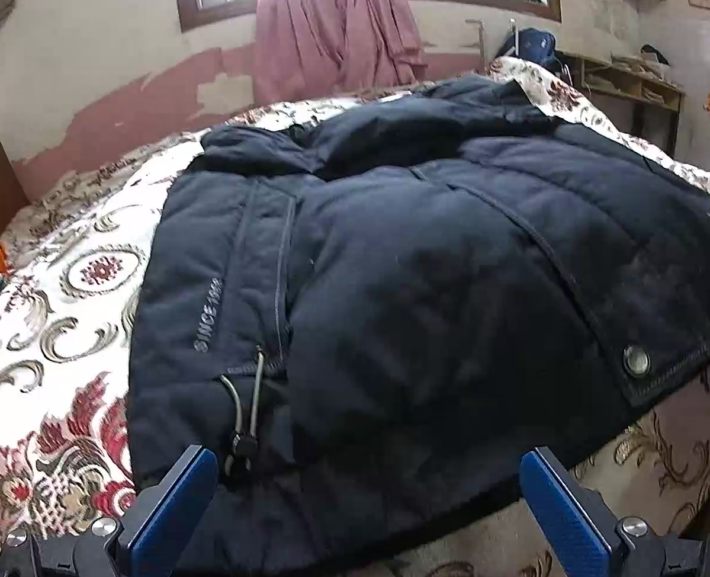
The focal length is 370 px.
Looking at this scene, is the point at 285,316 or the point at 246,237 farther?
the point at 246,237

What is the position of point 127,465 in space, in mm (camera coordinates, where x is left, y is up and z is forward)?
(109, -77, 132)

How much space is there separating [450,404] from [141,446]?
12.9cm

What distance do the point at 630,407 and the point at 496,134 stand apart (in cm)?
34.4

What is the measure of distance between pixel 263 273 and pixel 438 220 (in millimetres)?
106

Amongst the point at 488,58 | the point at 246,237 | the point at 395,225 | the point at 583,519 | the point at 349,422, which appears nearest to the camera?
the point at 583,519

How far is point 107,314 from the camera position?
0.215 meters

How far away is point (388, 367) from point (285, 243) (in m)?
0.135

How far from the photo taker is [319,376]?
0.457 ft

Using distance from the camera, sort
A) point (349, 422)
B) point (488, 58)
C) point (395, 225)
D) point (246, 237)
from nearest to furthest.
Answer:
point (349, 422) < point (395, 225) < point (246, 237) < point (488, 58)

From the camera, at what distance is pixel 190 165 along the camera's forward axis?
341 millimetres

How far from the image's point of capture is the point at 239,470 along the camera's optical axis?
0.418ft

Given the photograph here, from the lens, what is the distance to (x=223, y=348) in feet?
0.556

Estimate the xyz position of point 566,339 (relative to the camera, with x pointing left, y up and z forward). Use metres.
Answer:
(-0.093, -0.020, 0.141)

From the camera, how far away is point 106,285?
23.6 centimetres

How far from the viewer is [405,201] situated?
20.4 cm

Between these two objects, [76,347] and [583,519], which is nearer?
[583,519]

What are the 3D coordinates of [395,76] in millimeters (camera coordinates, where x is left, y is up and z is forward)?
(-149, 860, 1285)

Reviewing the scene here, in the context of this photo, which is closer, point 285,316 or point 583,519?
point 583,519

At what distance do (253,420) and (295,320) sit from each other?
0.162ft

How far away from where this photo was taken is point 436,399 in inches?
5.14

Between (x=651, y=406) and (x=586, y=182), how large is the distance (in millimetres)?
150

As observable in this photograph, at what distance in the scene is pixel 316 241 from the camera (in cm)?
21.0
